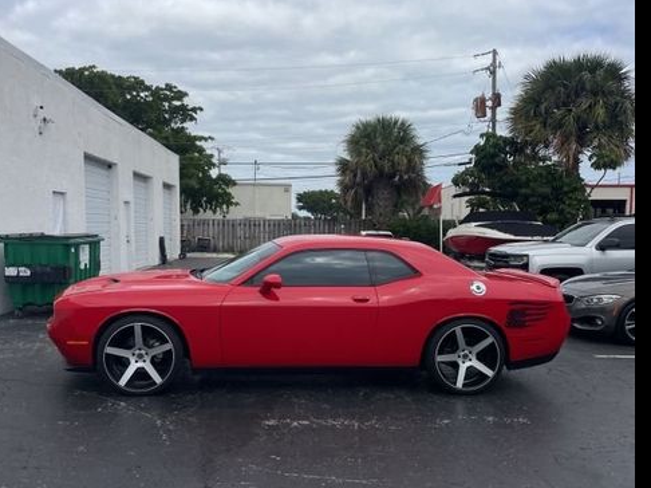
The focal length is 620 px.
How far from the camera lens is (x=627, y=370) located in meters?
6.59

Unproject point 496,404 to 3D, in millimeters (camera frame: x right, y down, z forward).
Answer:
(1451, 1361, 5244)

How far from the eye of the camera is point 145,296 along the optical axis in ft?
17.0

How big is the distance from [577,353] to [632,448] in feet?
11.1

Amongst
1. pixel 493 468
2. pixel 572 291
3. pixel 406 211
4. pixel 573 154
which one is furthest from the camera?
pixel 406 211

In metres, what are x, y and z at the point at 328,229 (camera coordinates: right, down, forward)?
(0.15, -0.62, 27.63)

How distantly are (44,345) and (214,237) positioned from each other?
2101 centimetres

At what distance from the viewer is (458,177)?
2089 centimetres

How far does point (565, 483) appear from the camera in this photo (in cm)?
366

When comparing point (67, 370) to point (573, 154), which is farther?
point (573, 154)

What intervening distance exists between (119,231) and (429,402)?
42.3 feet

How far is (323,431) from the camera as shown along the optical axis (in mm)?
4437

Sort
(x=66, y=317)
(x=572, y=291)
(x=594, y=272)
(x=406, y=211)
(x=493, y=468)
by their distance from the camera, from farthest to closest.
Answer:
(x=406, y=211) → (x=594, y=272) → (x=572, y=291) → (x=66, y=317) → (x=493, y=468)

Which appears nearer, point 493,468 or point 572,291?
point 493,468

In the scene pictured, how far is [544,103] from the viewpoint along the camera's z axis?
19.8 meters

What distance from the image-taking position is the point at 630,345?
7947 millimetres

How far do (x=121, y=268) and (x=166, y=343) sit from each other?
11845mm

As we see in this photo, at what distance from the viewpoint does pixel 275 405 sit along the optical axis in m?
5.00

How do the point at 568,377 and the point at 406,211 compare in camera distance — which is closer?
the point at 568,377

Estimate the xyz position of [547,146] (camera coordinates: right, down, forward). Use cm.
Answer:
(707, -309, 2011)

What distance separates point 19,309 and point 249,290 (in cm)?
579

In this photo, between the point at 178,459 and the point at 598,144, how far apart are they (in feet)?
59.0

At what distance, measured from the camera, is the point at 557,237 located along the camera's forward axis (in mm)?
12070
